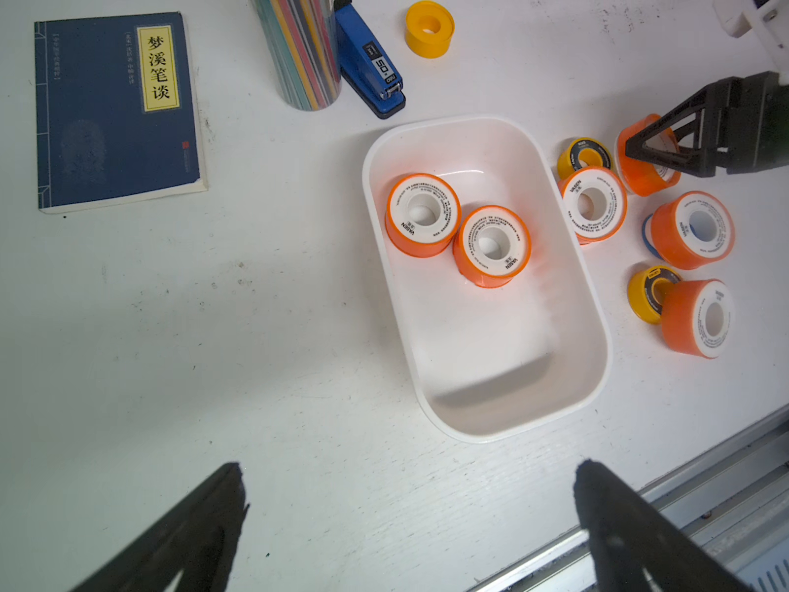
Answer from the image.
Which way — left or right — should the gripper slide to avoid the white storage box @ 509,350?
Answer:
Left
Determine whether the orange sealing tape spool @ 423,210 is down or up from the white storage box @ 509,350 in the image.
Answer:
Up
